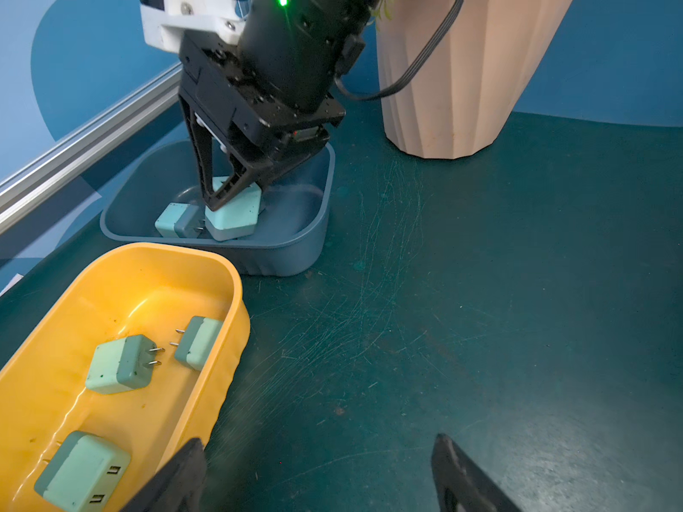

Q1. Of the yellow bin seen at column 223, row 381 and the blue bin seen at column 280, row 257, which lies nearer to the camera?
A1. yellow bin

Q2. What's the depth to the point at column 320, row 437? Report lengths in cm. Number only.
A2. 21.0

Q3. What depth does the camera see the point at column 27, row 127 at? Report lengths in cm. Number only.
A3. 31.5

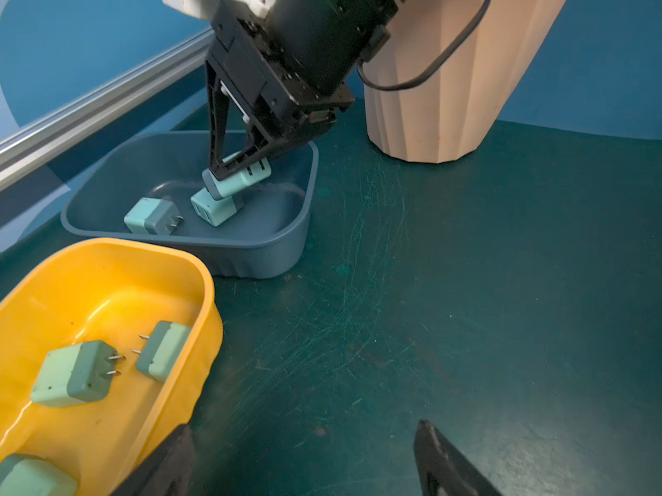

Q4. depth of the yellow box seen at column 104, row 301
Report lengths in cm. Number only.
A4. 23.5

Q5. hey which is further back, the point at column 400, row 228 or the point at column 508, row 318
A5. point at column 400, row 228

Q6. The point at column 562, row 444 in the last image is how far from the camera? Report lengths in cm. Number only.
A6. 18.9

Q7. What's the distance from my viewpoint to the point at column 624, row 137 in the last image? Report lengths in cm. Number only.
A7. 38.1

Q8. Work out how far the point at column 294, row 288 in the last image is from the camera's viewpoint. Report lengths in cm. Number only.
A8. 25.3

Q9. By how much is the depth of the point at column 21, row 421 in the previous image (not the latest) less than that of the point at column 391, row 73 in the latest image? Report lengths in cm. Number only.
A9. 10.9

